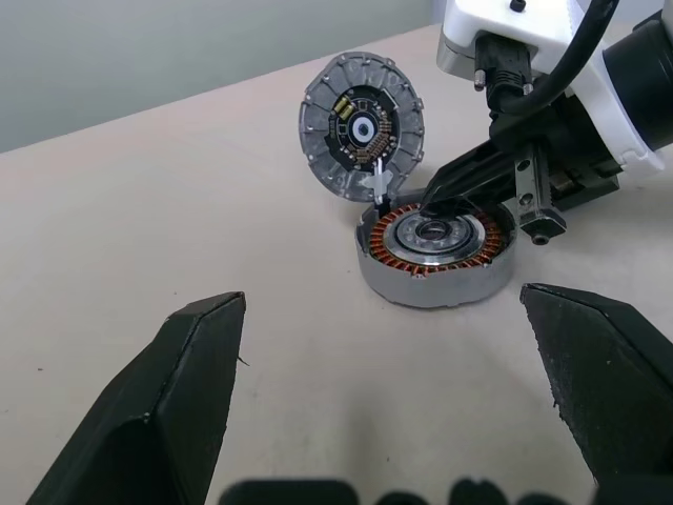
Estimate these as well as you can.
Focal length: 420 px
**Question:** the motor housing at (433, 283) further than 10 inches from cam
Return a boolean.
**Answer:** False

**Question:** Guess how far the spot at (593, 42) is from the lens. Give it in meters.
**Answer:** 0.124 meters.

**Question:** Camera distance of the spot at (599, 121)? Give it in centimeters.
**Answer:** 15.8 centimeters.

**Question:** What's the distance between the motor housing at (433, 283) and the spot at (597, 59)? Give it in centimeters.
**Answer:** 11.0 centimeters.

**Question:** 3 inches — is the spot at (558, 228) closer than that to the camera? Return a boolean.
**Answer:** False

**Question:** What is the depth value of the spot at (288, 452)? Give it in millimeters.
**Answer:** 156 millimeters.

